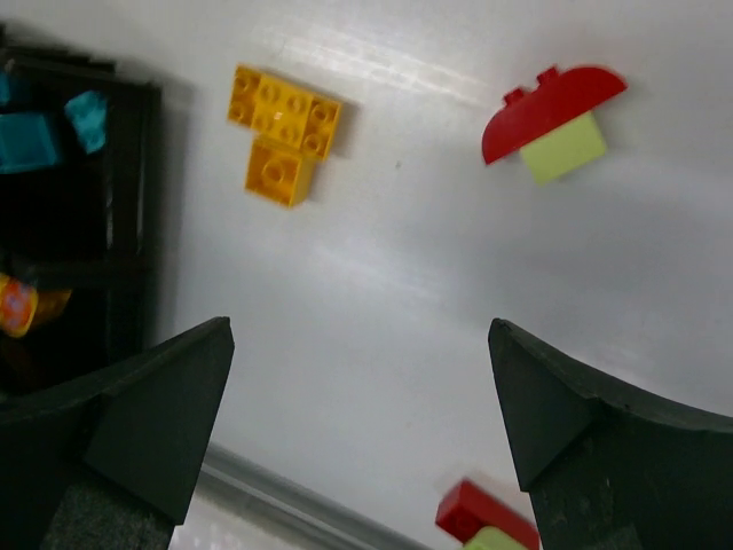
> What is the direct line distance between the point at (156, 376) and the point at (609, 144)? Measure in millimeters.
about 217 millimetres
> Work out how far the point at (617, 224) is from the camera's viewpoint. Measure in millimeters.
about 228 millimetres
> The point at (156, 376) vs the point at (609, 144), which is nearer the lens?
the point at (156, 376)
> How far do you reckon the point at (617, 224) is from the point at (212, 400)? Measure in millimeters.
about 206 millimetres
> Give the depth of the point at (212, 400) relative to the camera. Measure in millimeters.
about 133 millimetres
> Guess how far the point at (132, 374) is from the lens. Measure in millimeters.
about 95 millimetres
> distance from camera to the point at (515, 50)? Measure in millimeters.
about 214 millimetres
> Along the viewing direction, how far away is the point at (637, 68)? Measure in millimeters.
about 202 millimetres
